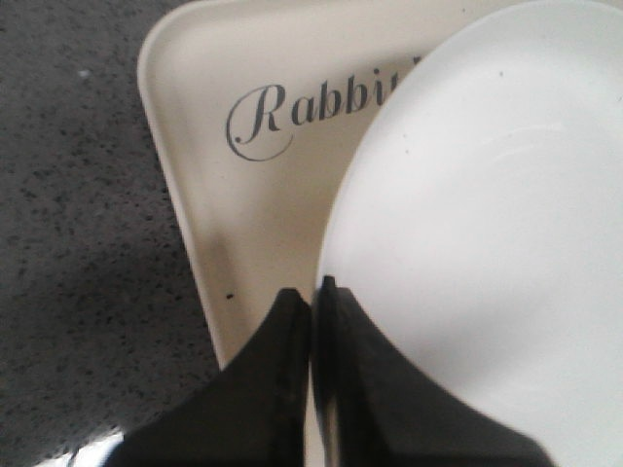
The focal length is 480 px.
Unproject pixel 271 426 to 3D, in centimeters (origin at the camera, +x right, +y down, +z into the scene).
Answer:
(-0.5, 2.8, 6.2)

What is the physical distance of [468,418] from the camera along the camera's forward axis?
0.065 metres

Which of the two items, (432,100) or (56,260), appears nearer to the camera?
(432,100)

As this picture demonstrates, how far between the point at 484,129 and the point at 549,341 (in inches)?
3.11

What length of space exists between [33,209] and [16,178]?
1.3cm

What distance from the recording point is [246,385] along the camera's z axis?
0.245 feet

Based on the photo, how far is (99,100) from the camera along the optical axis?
0.191m

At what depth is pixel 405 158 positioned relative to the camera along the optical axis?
0.151m

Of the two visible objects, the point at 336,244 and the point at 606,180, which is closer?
the point at 336,244

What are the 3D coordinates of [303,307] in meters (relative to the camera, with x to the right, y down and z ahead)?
(-0.002, 0.023, 0.113)

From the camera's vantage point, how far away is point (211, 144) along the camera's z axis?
0.198 m

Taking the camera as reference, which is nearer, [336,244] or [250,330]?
[336,244]

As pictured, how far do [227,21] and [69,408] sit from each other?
6.44 inches

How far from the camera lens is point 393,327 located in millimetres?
153

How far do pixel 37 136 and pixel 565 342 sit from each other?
0.210 m

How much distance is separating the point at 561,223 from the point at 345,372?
121 millimetres

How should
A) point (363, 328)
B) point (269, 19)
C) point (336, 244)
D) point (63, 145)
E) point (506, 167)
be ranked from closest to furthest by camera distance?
point (363, 328) → point (336, 244) → point (506, 167) → point (63, 145) → point (269, 19)

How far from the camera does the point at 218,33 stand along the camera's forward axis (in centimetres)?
20.7

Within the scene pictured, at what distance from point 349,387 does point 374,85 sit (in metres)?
0.164

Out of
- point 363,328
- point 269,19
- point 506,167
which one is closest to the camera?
point 363,328

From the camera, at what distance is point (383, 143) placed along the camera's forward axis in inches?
5.80

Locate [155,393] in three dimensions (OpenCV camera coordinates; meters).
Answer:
(-0.058, 0.067, 0.177)

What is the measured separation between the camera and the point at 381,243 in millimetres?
150
